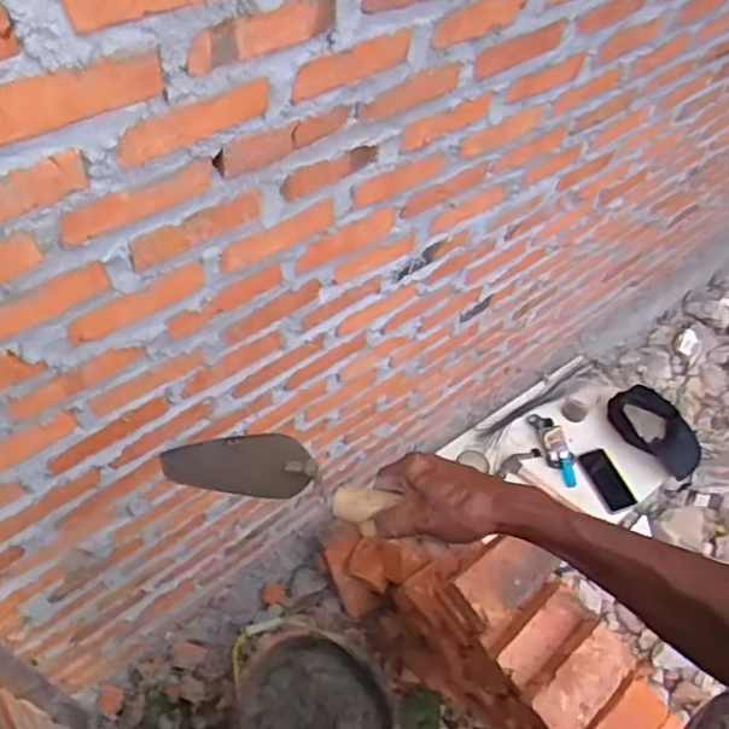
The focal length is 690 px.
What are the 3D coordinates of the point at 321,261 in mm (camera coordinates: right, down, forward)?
(-53, -129, 866)

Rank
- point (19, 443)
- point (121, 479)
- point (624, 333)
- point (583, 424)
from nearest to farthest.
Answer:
point (19, 443)
point (121, 479)
point (583, 424)
point (624, 333)

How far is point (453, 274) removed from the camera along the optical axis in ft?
3.645

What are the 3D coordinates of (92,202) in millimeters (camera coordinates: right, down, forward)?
(-233, -139, 595)

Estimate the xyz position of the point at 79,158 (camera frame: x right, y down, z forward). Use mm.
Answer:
(-229, -165, 557)

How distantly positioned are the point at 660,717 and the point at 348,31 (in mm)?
942

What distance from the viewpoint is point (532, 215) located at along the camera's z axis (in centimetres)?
114.0

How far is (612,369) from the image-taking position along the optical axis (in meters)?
1.827

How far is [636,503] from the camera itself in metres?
1.518

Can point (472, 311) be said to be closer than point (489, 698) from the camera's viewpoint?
No

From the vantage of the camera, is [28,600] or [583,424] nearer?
[28,600]

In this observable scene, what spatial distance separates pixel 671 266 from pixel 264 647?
138.9 cm

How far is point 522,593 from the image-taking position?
0.978 metres

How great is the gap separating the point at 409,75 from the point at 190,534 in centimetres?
78.3

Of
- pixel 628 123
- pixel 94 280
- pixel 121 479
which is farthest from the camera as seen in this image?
pixel 628 123

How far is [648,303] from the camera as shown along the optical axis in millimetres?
1851

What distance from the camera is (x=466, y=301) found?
120.6 cm

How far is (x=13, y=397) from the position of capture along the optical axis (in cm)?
67.6

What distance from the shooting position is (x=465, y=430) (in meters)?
1.598

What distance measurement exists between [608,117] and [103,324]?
81.9cm

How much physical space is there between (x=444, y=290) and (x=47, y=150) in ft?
2.311

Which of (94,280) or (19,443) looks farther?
(19,443)

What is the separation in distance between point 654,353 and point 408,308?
103.0cm
